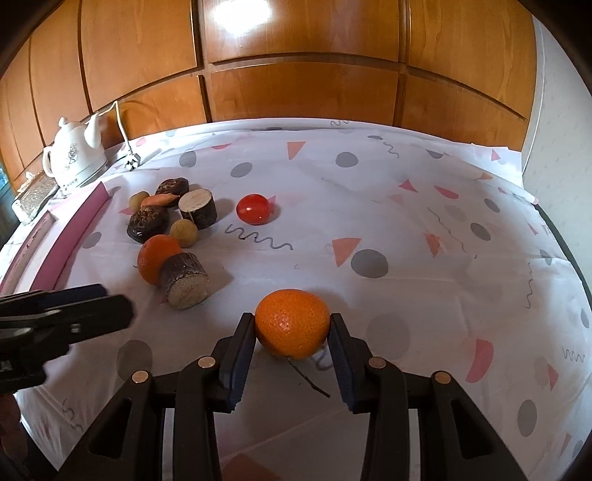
Query: If you stretched a string from point (465, 201) straight to the red tomato @ (252, 209), how long would it be, in inches? Roughly is fine. Tell me briefly.
Result: About 11 inches apart.
Query: If you stretched a string from point (399, 285) straight to point (289, 354), how long would it be, in inches? Roughly is fine. Tell me briefly.
Result: About 4 inches apart.
Query: If you stretched a string from point (395, 434) straight to point (322, 393), how long would it be, in inches? Roughly is fine. Tell me briefly.
Result: About 3 inches apart.
Query: If you stretched a string from point (156, 128) straight to point (259, 147), how long would it be, in inches? Roughly is fine. Tell me briefly.
Result: About 13 inches apart.
